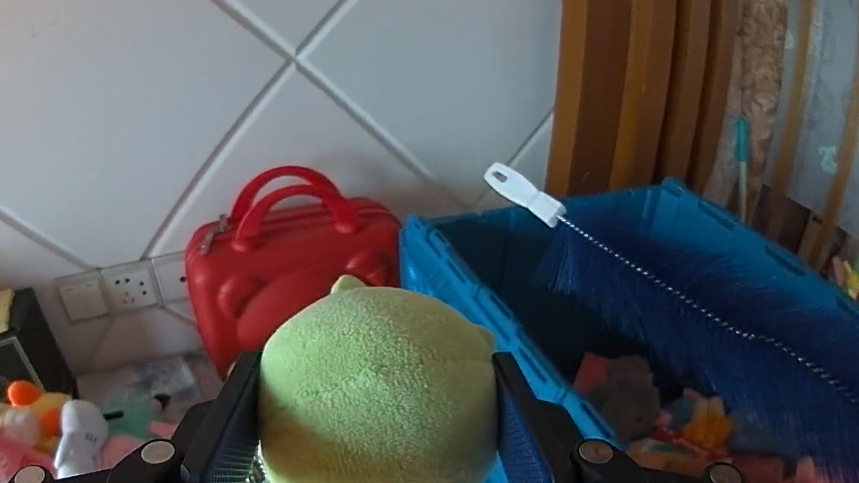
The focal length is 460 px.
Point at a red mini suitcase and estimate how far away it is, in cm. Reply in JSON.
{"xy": [289, 266], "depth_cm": 56.3}
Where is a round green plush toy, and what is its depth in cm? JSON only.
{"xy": [377, 418], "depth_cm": 9.1}
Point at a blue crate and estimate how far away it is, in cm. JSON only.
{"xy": [463, 266], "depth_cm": 38.2}
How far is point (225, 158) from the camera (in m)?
0.629
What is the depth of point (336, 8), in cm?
59.2
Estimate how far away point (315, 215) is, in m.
0.614
